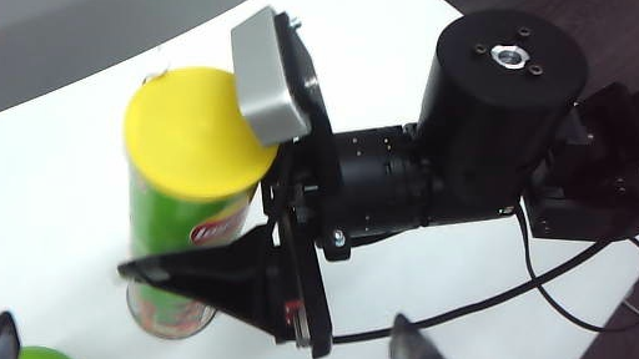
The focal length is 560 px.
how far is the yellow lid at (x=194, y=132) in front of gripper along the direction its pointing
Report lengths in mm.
144 mm
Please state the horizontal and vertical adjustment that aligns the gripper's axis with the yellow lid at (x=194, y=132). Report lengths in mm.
19 mm left / 49 mm down
